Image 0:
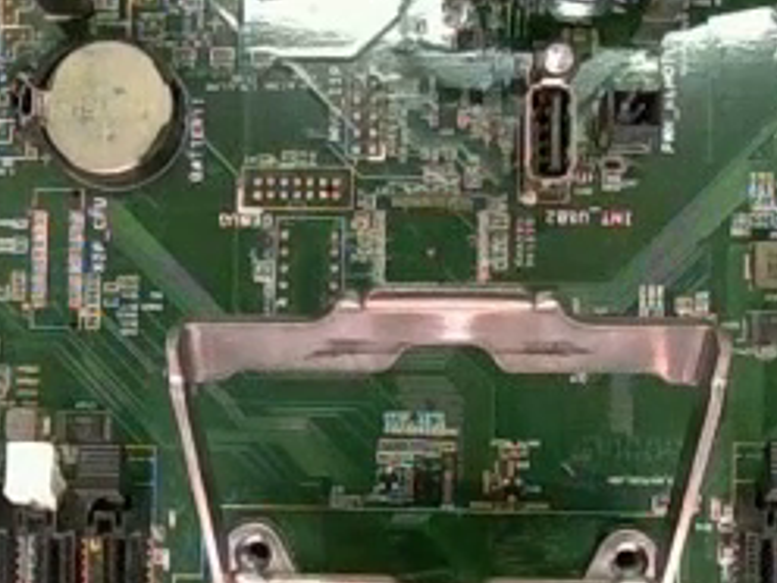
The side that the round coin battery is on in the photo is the left.
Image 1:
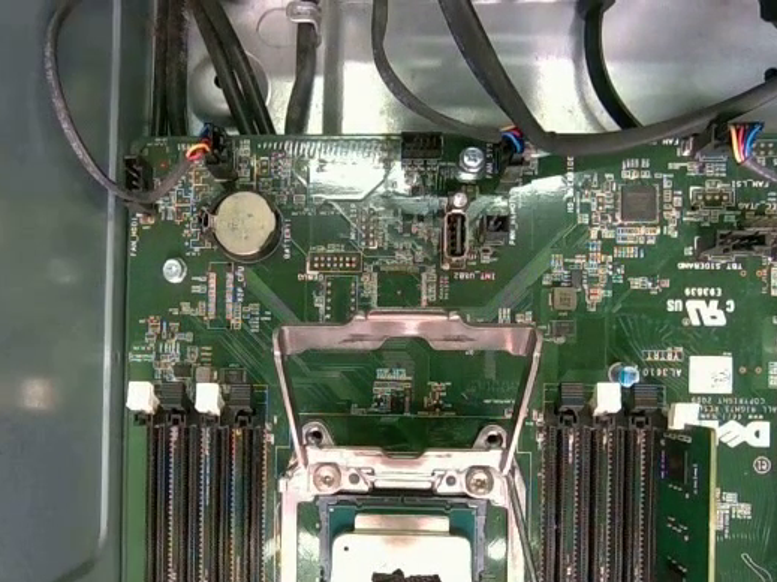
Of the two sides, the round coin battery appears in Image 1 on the left.
